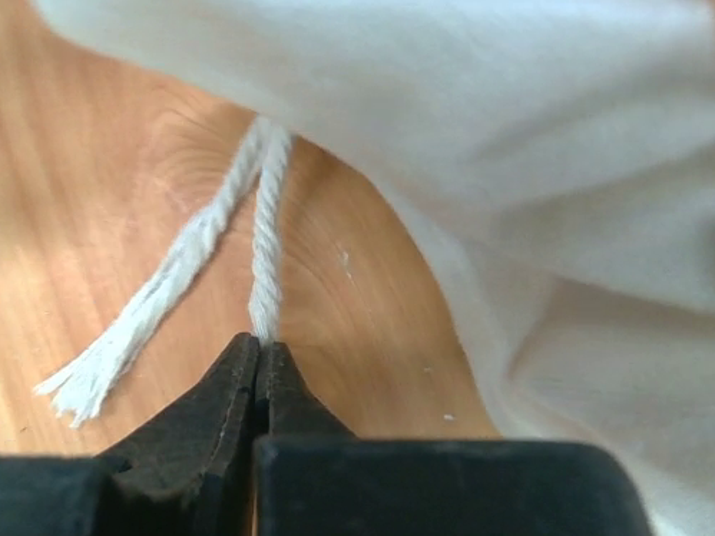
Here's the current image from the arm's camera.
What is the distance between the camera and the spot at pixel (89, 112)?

0.169m

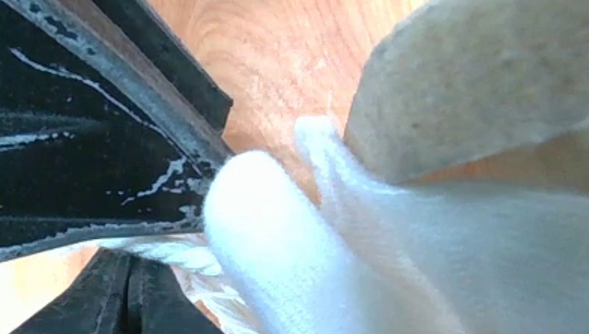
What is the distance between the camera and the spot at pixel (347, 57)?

0.186m

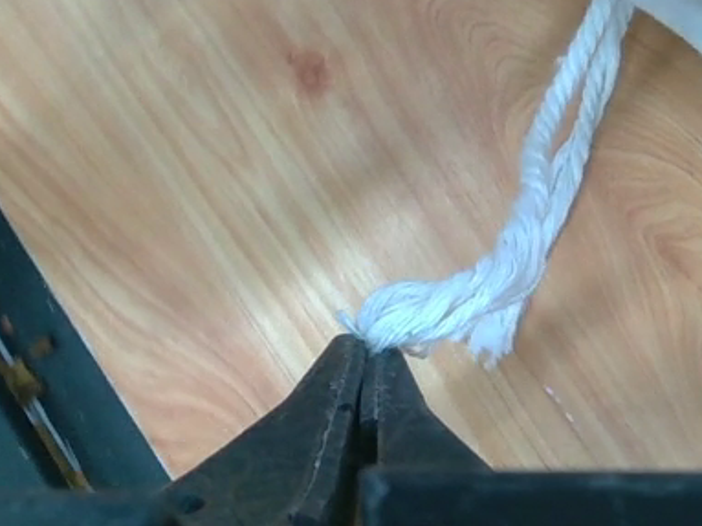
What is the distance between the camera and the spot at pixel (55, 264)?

0.273m

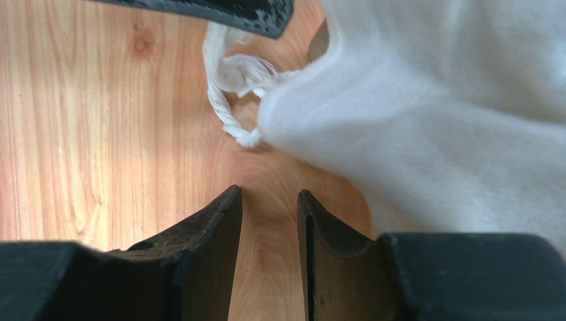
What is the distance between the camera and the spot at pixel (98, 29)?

0.142m

